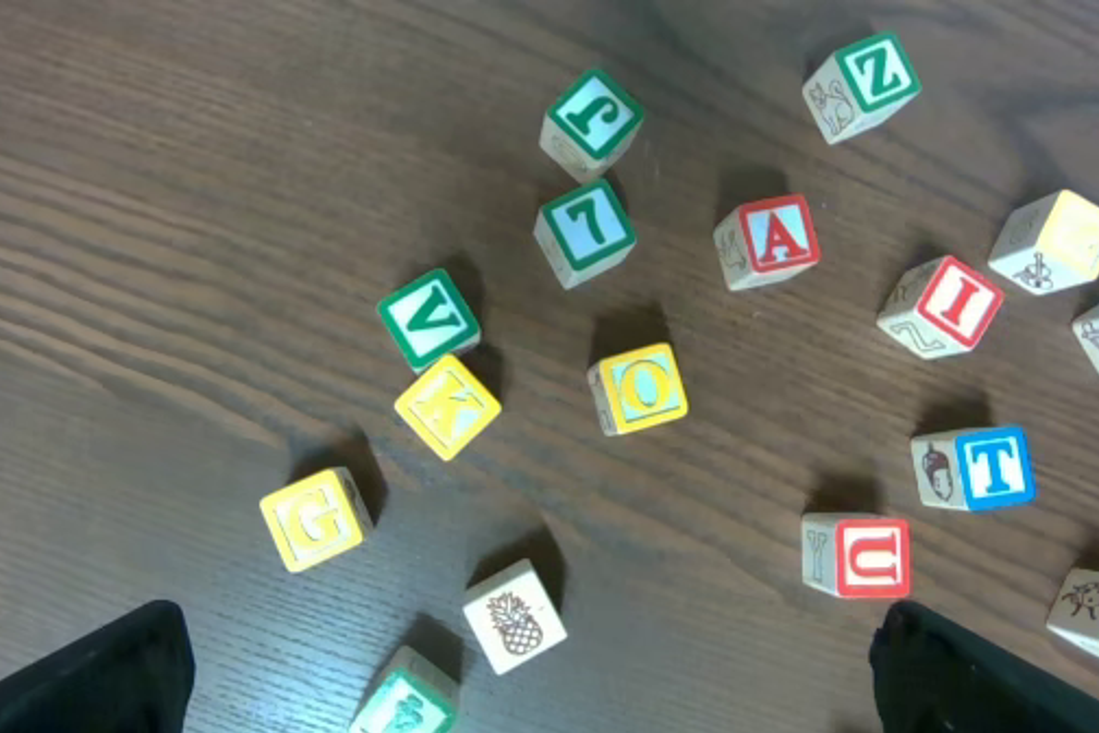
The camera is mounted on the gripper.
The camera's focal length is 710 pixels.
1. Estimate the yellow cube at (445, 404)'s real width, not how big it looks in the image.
Something like 3.0 cm.
